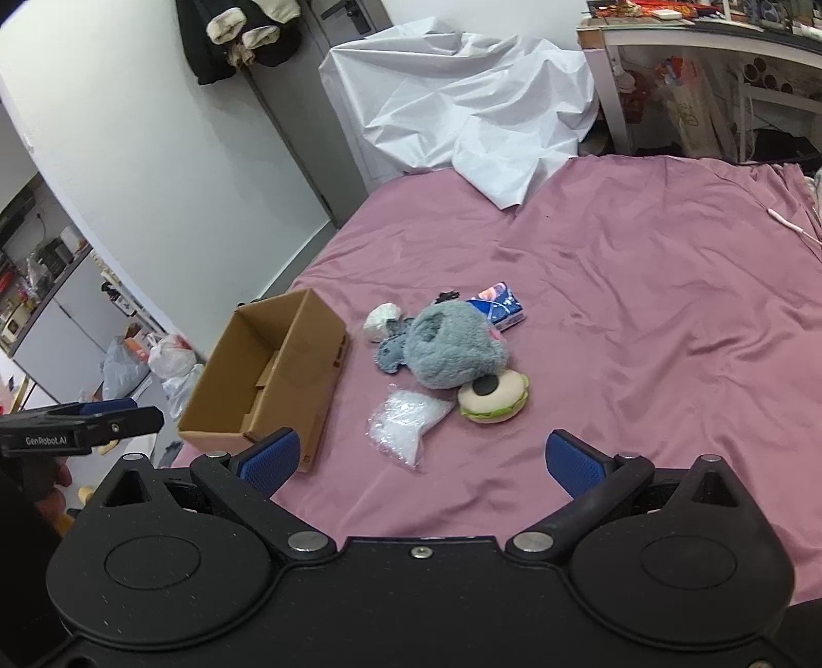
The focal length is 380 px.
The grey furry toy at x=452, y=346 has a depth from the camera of 0.326 meters.
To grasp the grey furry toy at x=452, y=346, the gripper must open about 0.087 meters.
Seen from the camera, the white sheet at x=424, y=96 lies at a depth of 0.786 meters.
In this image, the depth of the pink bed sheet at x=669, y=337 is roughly 0.285 meters.
